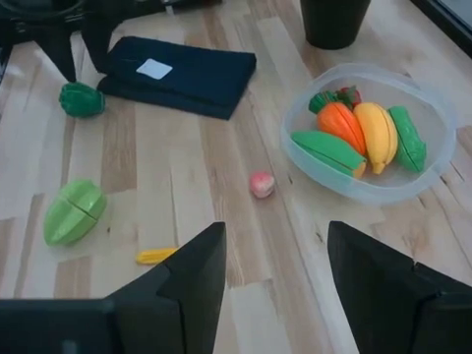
To bring the yellow banana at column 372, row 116 and the gripper together by moving only the gripper, which way should it go in the camera view: left or right?
Right
Suppose you stand behind the camera facing the same way. Which shoulder, left or right, is the yellow banana farther from?
Left
